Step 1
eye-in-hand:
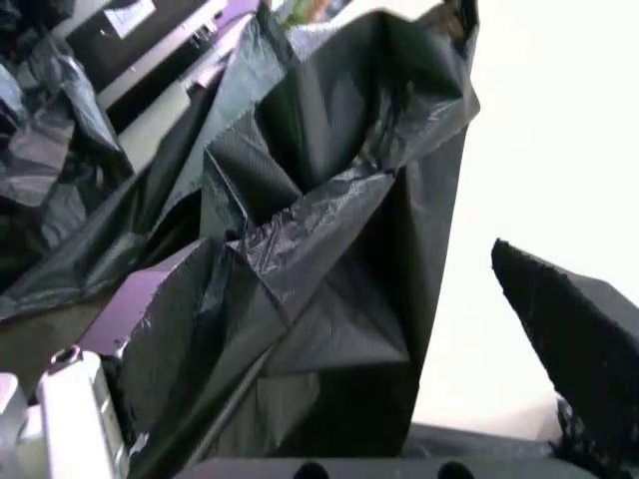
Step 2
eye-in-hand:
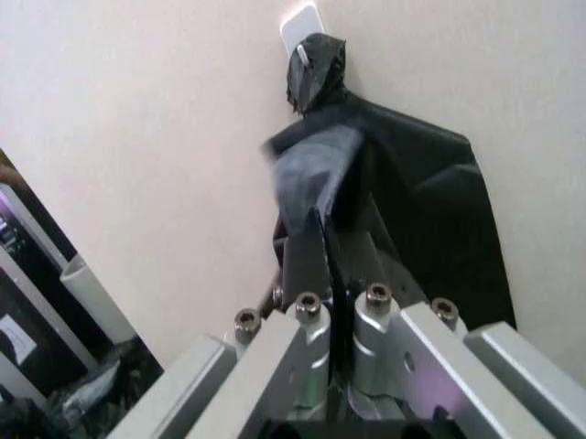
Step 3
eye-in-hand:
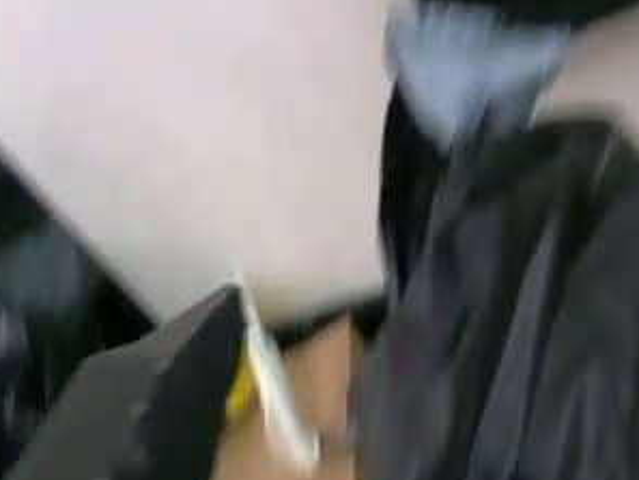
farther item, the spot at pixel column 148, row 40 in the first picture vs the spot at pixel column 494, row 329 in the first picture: the spot at pixel column 148, row 40 in the first picture
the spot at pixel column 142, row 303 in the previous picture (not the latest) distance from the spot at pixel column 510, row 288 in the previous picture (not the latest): 69.1 cm
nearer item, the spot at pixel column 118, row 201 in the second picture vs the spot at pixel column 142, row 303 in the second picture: the spot at pixel column 118, row 201 in the second picture
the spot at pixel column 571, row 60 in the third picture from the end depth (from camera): 47.5 cm
